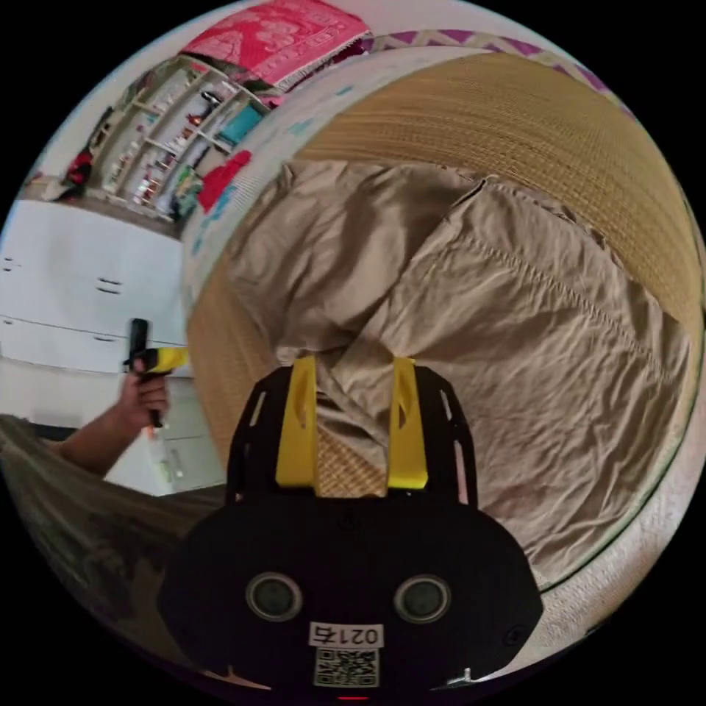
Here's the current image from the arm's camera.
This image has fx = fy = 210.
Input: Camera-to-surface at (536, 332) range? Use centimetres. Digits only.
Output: 16.4
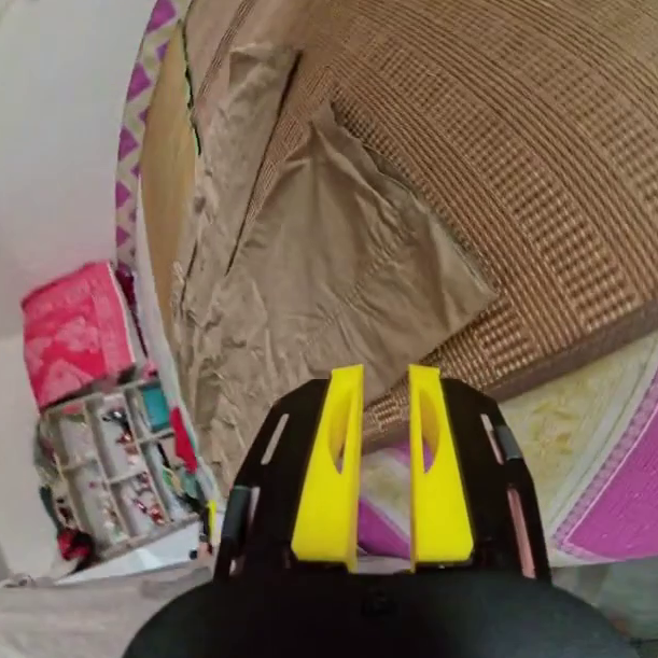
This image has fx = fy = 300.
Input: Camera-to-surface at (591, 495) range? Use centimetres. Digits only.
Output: 17.5
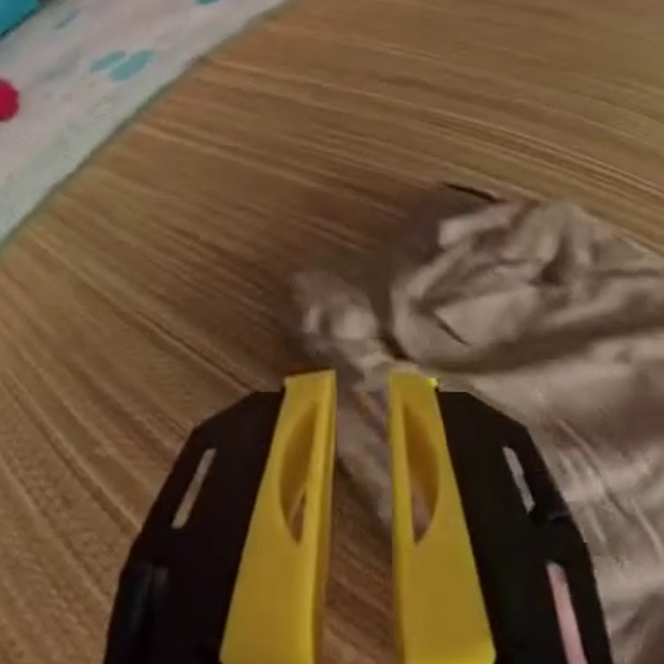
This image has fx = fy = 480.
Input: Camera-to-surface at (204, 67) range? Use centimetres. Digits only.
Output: 89.8
